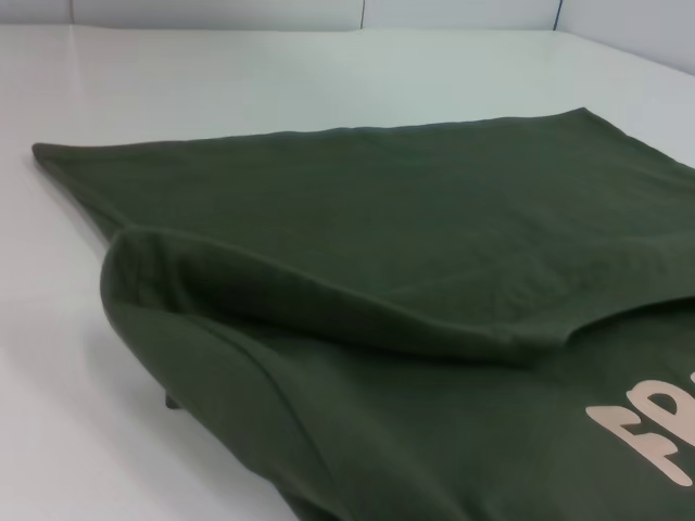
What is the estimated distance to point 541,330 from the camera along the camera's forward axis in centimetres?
33.3

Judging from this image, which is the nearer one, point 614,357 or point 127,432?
point 127,432

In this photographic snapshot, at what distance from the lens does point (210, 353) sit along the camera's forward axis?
0.827ft

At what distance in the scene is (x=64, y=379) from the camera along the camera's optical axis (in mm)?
276

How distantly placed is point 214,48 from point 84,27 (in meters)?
0.157

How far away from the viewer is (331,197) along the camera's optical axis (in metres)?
0.458

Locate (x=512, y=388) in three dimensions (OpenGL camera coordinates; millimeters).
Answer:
(77, -55, -298)

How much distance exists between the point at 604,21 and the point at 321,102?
2.118 feet

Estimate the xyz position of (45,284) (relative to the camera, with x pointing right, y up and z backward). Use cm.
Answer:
(-14.7, -1.0, -33.3)

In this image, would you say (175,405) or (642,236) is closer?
(175,405)

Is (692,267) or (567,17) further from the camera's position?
(567,17)

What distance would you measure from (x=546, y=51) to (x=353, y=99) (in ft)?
1.460

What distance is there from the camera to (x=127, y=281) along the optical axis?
0.924 ft

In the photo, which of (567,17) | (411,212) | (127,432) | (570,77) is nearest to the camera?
(127,432)

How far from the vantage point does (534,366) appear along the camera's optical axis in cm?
31.4

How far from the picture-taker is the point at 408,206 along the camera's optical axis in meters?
0.458

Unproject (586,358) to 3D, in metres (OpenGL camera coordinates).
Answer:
(0.120, -0.046, -0.324)

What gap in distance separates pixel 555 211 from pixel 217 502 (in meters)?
0.337

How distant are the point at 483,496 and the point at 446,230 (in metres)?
0.220

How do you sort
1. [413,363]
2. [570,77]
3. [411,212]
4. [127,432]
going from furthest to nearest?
1. [570,77]
2. [411,212]
3. [413,363]
4. [127,432]

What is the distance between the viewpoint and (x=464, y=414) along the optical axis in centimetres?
27.8

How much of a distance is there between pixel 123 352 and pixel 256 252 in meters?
0.109

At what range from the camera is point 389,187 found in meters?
0.484
